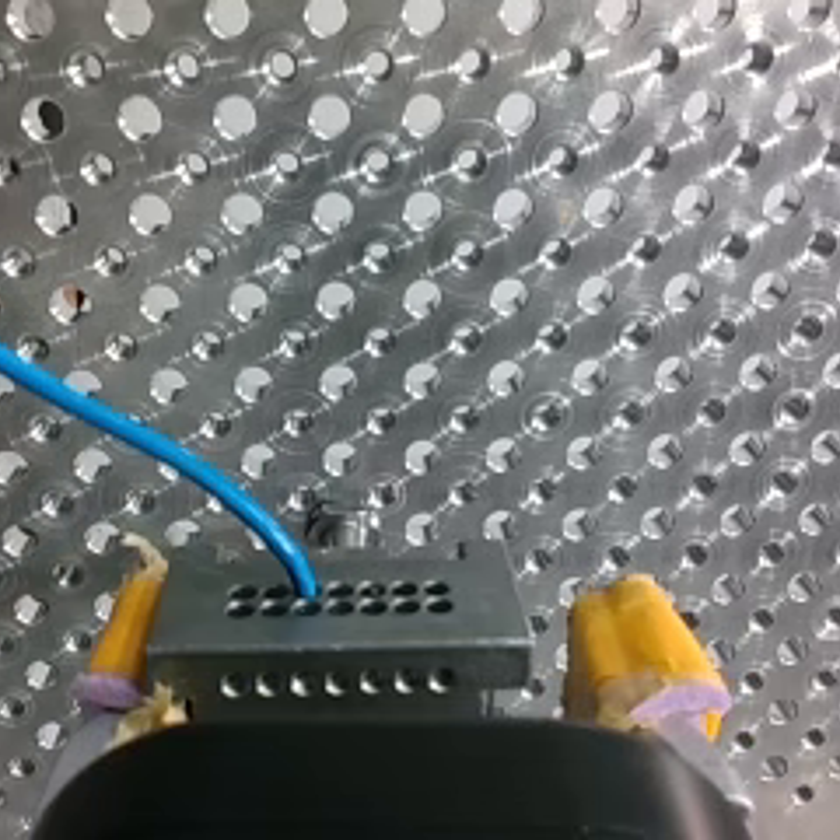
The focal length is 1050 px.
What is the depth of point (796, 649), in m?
0.281
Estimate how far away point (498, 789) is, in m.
0.097
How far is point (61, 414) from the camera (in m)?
0.247
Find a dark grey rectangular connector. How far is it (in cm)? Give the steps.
Pixel: (407, 642)
Edges: (152, 637), (526, 633)
Size in the image = sqrt((526 - 152)**2 + (637 - 633)**2) = 374 px
Actual size ~ 5.2 cm
Depth = focal length * actual size / size in the image = 1050 * 5.2 / 374 = 14.6 cm
